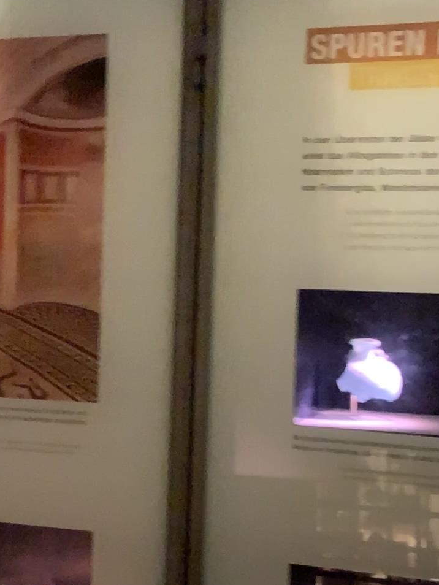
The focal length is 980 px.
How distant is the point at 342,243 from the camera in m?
1.07

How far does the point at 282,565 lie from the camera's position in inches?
42.8

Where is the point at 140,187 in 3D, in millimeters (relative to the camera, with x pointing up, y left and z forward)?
(123, 93, 1154)

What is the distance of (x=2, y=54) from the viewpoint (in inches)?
48.0

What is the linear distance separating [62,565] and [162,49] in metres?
0.74

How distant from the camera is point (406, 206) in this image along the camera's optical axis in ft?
3.43

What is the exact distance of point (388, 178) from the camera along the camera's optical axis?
1.05 m

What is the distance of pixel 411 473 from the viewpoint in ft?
3.41

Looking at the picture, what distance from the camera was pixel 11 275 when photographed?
1.21m

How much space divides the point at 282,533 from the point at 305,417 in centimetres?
13

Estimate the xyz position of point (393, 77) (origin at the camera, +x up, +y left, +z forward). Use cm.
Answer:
(23, -19, 105)

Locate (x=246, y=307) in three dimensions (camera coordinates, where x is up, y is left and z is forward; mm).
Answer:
(-17, -30, 1104)

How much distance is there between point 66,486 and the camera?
1186mm

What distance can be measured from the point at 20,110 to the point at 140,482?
18.6 inches

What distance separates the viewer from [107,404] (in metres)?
1.17
